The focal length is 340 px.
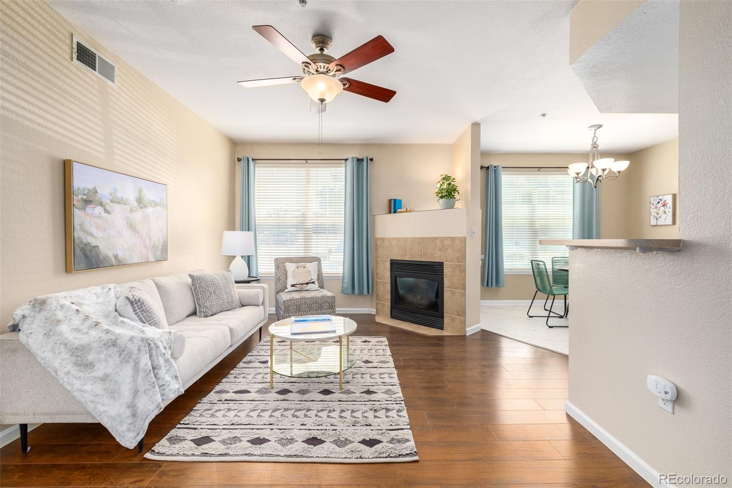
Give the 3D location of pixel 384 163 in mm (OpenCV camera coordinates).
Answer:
(307, -1305, 5520)

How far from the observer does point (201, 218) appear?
437cm

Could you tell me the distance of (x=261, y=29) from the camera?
6.37ft

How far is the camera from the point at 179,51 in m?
2.76

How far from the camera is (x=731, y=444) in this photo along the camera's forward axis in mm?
1270

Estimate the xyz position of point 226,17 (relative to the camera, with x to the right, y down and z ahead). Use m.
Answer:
(-0.96, -1.56, 2.35)

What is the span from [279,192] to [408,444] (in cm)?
442

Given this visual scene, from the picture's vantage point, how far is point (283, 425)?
2.11 metres

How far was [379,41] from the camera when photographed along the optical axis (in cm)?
202

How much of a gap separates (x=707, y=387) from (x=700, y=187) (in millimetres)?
815

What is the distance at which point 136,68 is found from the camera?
3018 millimetres

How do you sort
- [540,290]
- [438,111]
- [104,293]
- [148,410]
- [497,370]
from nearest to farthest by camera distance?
[148,410]
[104,293]
[497,370]
[438,111]
[540,290]

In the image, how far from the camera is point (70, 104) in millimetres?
2359

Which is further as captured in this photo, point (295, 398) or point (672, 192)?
point (672, 192)

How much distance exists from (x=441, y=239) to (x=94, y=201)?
11.8 feet

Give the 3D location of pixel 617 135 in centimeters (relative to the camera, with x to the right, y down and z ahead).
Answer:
(376, -163, 511)

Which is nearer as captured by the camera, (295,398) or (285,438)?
(285,438)

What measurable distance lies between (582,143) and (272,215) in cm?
515

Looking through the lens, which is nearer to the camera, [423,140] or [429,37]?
[429,37]

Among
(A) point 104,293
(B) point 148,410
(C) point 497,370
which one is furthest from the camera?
(C) point 497,370

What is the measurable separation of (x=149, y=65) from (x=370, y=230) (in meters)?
3.41

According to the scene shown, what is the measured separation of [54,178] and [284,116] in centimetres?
250

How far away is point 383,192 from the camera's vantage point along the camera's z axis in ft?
18.2
